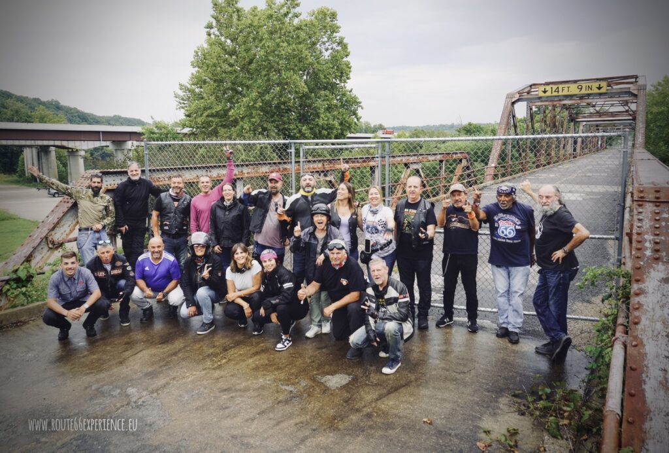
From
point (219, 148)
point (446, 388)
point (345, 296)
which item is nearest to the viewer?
point (446, 388)

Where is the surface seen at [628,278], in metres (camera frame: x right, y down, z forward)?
(2.49, 0.44, 3.70)

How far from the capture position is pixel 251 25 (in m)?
25.0

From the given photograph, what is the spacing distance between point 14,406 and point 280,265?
301 cm

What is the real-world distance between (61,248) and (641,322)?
790 cm

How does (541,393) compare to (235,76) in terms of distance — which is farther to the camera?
(235,76)

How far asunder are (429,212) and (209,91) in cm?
2328

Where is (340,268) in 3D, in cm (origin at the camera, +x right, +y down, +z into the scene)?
(7, 49, 507)

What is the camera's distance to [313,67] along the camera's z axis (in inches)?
1034

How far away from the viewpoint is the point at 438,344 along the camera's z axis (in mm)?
5164

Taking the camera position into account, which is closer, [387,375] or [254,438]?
[254,438]

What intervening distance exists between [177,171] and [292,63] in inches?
744

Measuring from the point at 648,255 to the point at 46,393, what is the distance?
212 inches

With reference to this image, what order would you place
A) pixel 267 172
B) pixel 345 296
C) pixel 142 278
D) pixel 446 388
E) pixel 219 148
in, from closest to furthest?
pixel 446 388, pixel 345 296, pixel 142 278, pixel 267 172, pixel 219 148

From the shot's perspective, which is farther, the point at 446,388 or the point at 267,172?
the point at 267,172

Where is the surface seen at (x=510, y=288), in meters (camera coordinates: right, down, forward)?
(2.09, 0.74, 5.18)

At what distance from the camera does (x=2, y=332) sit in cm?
597

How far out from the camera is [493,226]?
5188mm

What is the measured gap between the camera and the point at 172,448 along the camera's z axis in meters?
3.41

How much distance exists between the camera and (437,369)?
181 inches

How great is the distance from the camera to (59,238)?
278 inches

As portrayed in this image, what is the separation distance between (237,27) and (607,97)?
21.6 m

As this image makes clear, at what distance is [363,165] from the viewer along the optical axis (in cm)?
935
